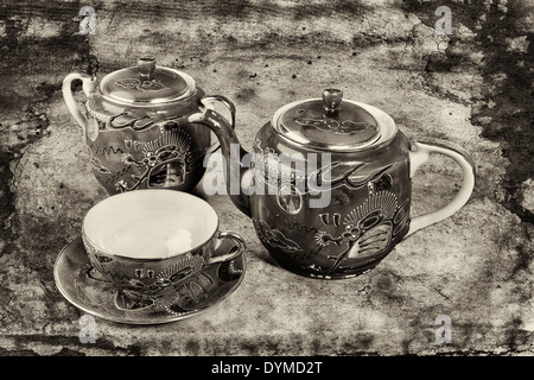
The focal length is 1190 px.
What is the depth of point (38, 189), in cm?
100.3
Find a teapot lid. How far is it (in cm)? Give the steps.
Location: (332, 124)
Edges: (273, 119), (394, 127)
Size in the image = sqrt((394 - 273)^2 + (127 - 119)^2) = 121 px
Real size ≈ 8.5 cm
Distance from the camera = focal length * real size / size in the image = 1190 * 8.5 / 121 = 83.6 cm
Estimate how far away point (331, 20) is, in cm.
113.7
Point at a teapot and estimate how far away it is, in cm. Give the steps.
Location: (331, 184)
Edges: (189, 120), (464, 203)
Size in the image = sqrt((464 - 189)^2 + (203 - 120)^2) = 287 px
Real size ≈ 20.1 cm
Distance from the camera = focal length * real size / size in the image = 1190 * 20.1 / 287 = 83.3 cm
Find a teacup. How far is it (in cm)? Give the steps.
Location: (156, 241)
Edges: (83, 240), (245, 244)
Size in the image = sqrt((245 - 83)^2 + (244 - 240)^2) = 162 px
Real size ≈ 12.1 cm
Distance from the camera = focal length * real size / size in the image = 1190 * 12.1 / 162 = 88.9 cm
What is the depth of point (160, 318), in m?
0.82
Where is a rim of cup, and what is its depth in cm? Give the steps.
Location: (128, 200)
Edges: (82, 221), (217, 216)
Size in the image = sqrt((217 - 82)^2 + (221 - 216)^2) = 135 px
Real size ≈ 10.1 cm
Distance from the camera = focal length * real size / size in the image = 1190 * 10.1 / 135 = 89.0 cm
